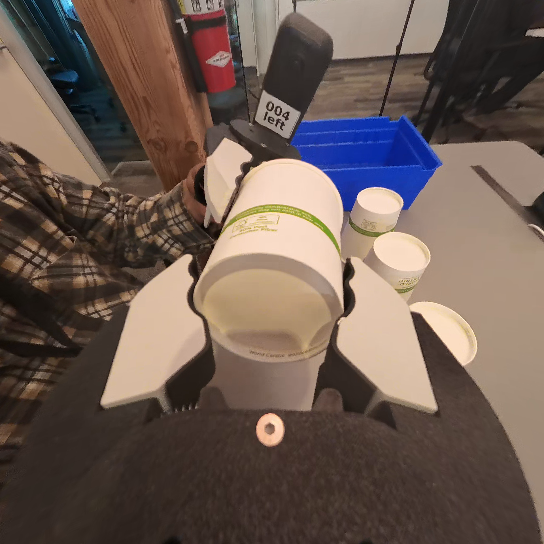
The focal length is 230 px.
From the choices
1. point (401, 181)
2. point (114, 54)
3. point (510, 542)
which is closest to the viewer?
point (510, 542)

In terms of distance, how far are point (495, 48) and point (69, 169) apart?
313.8 centimetres

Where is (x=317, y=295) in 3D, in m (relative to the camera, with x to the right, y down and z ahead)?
(0.017, 0.009, 0.087)

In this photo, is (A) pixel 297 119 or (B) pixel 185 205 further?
(B) pixel 185 205

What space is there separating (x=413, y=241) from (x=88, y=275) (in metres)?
0.425

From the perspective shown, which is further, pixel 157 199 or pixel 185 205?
pixel 157 199

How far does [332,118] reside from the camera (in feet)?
8.573

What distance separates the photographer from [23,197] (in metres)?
0.278

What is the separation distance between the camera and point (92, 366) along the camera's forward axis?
2.56 inches

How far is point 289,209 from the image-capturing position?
104 millimetres

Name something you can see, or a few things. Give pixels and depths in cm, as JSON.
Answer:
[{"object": "plaid sleeve", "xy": [88, 235], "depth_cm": 37.1}, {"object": "wooden pillar", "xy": [141, 73], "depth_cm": 52.9}, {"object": "blue bin", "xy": [368, 153], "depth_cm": 56.7}]

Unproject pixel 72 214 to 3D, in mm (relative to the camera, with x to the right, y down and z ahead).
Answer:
(-302, -87, 346)

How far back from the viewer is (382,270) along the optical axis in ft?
0.877

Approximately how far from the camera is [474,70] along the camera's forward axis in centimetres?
165.2

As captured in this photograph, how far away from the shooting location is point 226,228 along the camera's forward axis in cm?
10.5

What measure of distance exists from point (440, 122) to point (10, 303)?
10.500 ft

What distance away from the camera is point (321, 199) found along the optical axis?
12.5 cm

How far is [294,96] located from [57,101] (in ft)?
7.830
